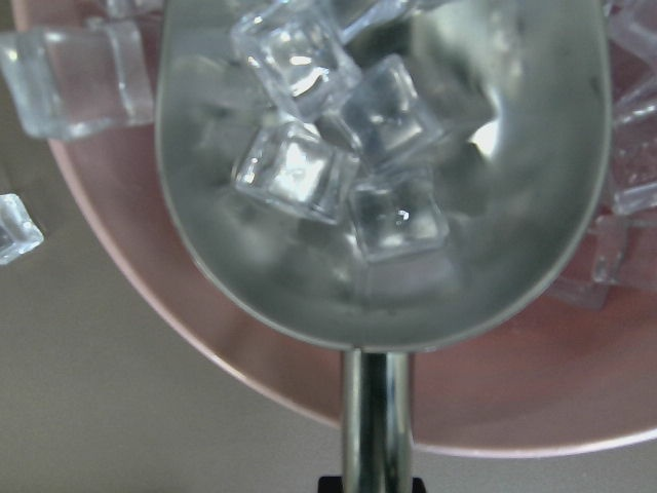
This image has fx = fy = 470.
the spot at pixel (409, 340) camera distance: 4.4 inches.
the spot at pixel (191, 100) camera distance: 4.4 inches.
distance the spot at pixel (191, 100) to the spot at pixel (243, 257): 1.5 inches.
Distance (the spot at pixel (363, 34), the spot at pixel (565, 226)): 2.6 inches.
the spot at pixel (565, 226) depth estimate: 4.2 inches.
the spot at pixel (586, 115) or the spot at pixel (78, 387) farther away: The spot at pixel (78, 387).
